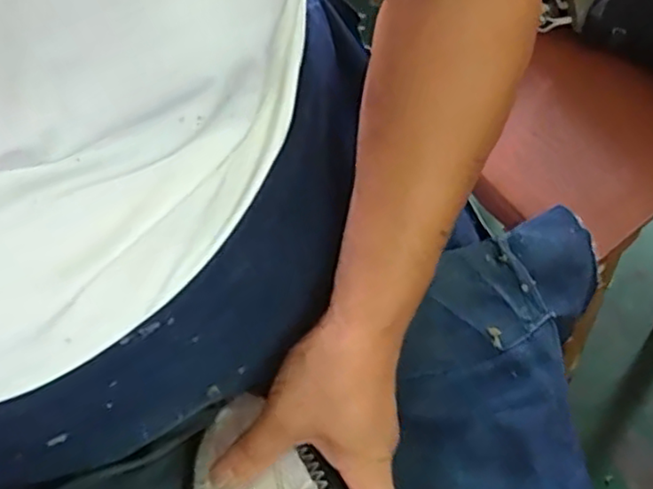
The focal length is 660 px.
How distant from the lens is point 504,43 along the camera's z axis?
0.335 meters

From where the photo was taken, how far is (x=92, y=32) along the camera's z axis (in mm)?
212

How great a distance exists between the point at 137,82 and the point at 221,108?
0.116 ft

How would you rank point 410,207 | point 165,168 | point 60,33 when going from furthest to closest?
point 410,207 → point 165,168 → point 60,33

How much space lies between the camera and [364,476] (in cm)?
36.0

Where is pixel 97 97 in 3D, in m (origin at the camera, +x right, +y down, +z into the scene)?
(-0.073, -0.048, 0.229)

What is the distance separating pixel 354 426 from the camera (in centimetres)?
35.3

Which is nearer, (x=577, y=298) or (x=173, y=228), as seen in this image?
(x=173, y=228)

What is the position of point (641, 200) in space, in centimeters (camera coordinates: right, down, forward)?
(25.7, -3.6, 50.8)

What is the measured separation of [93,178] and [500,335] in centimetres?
26.7

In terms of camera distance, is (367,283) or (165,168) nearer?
(165,168)

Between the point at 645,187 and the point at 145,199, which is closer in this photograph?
the point at 145,199

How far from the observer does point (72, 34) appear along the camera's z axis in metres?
0.209

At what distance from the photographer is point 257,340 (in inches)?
14.15

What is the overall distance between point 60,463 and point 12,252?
14.8 centimetres

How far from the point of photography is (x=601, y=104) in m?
0.540

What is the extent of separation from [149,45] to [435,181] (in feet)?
0.552

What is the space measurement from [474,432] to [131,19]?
12.31 inches

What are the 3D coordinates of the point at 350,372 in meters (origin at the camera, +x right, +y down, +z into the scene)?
(0.014, 0.068, 0.350)

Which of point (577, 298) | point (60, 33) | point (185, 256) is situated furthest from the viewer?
point (577, 298)

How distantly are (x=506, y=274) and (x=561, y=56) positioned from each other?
9.71 inches

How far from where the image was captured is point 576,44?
0.562 metres

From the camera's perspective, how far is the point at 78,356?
0.293 m
